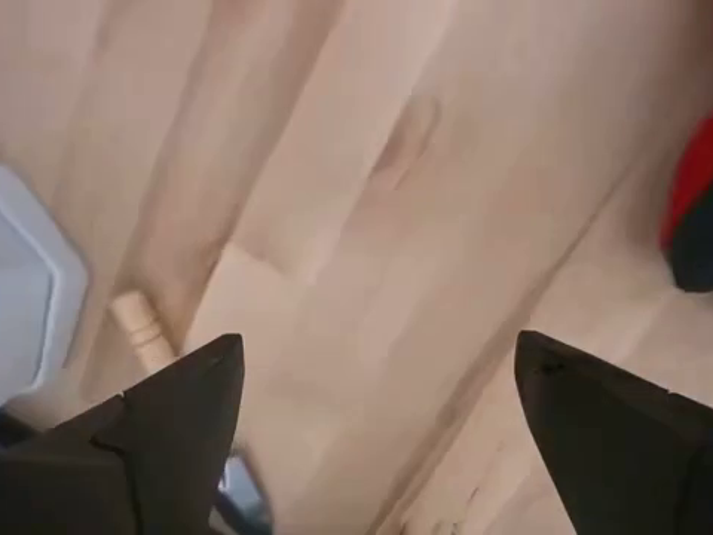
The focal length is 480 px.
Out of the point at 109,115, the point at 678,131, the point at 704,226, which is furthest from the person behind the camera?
the point at 109,115

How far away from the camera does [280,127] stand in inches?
8.29

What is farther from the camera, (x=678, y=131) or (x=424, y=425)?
(x=424, y=425)

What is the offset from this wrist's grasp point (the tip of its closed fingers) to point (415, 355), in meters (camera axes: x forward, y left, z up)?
(0.121, -0.022, -0.023)

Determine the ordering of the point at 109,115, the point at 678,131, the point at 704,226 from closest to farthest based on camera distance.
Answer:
the point at 704,226, the point at 678,131, the point at 109,115

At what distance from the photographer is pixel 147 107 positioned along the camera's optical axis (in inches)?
8.50

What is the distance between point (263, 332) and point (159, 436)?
176 mm

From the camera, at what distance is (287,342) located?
237 millimetres

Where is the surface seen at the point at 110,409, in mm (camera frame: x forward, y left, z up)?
(65, 34, -20)

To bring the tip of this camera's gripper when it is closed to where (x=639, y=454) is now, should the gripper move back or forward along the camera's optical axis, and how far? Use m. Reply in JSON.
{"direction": "back", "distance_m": 0.038}

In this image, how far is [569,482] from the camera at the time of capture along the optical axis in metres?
0.09

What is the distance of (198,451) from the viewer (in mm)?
77

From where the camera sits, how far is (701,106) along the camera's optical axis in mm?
188

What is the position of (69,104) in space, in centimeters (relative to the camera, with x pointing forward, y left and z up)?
(22.0, 13.6, 7.7)

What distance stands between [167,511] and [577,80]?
0.20 metres

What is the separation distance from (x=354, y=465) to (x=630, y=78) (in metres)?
0.22

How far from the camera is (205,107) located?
213 millimetres

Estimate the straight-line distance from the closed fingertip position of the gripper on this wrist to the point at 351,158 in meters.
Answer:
0.12

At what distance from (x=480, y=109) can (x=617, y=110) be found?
5.2cm

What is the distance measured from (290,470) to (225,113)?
0.18 meters

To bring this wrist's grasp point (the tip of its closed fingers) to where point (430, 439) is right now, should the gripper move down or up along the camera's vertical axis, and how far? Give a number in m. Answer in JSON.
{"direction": "down", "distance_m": 0.067}

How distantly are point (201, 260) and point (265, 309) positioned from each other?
39 mm

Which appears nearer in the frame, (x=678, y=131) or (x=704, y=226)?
(x=704, y=226)

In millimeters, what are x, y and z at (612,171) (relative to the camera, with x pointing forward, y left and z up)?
(199, -103, 39)

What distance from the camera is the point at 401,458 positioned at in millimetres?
246

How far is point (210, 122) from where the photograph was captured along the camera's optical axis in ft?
0.70
